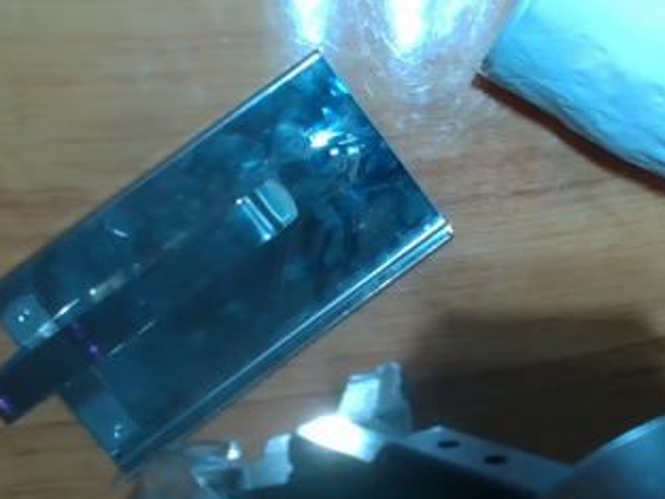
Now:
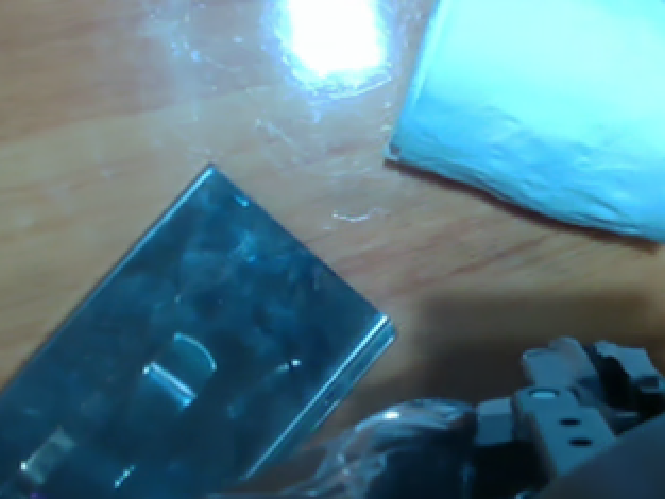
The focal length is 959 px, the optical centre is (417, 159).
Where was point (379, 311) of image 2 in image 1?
[439, 213]
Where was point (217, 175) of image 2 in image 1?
[322, 61]
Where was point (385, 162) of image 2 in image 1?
[474, 79]
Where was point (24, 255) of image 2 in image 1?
[138, 98]
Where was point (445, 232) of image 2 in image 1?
[513, 155]
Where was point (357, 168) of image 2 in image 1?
[446, 81]
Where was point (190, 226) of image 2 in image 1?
[289, 101]
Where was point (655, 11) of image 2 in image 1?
out of view
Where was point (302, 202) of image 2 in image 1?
[391, 102]
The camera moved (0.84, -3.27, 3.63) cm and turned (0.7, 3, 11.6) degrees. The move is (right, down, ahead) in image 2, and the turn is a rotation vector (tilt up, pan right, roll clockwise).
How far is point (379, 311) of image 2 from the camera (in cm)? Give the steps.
Match in image 1: (439, 213)
Lens distortion: small
Corrected for the turn = (439, 213) rotated by (-0.7, -3, -11.6) degrees = (401, 224)
Shift in y = 224 - 311 = -87 px
Pixels from centre = 224 - 159 = 65 px
Depth = (focal length * move down - pixels from centre * move ahead) / shift = (959 * (-3.27) - 65 * 3.63) / (-87) = (-3135.93 - 235.95) / (-87) = -3371.88 / (-87) = 38.8 cm
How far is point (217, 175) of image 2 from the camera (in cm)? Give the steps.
Match in image 1: (322, 61)
Lens distortion: small
Corrected for the turn = (322, 61) rotated by (-0.7, -3, -11.6) degrees = (255, 98)
Shift in y = 98 - 175 = -77 px
Pixels from centre = 98 - 159 = -61 px
Depth = (focal length * move down - pixels from centre * move ahead) / shift = (959 * (-3.27) - (-61) * 3.63) / (-77) = (-3135.93 - (-221.43)) / (-77) = -2914.5 / (-77) = 37.9 cm
